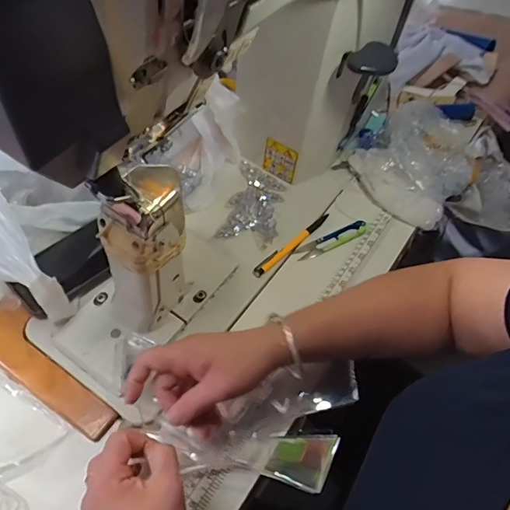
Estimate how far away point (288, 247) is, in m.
0.58
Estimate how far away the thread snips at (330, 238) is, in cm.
59.1
